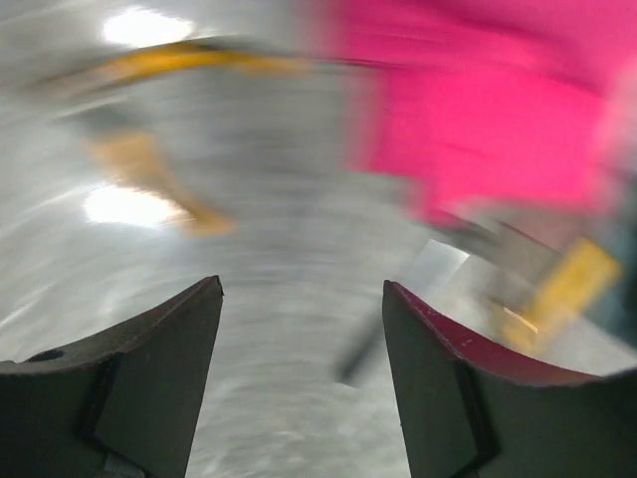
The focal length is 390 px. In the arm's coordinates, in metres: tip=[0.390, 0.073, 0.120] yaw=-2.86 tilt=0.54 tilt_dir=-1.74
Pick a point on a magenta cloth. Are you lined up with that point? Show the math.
Magenta cloth: pixel (494, 89)
Spot straight below the gripper: (265, 201)
Offset right in the picture ≈ 0.138 m
Offset up in the picture ≈ 0.069 m
Picture right, in the arm's axes = (cos(yaw), sin(yaw)) = (cos(-2.86), sin(-2.86)) = (-0.961, -0.278)
Picture up, in the arm's axes = (-sin(yaw), cos(yaw)) = (0.278, -0.961)
Move = offset right × picture right + offset up × picture up = 0.138 × (-0.961, -0.278) + 0.069 × (0.278, -0.961) = (-0.113, -0.105) m
Goal = tip + move = (0.390, 0.073) + (-0.113, -0.105) = (0.277, -0.032) m
Length of the move = √((-0.113)² + (-0.105)²) = 0.154 m
Lined up (within 0.02 m)? 0.154 ≥ 0.02, so no
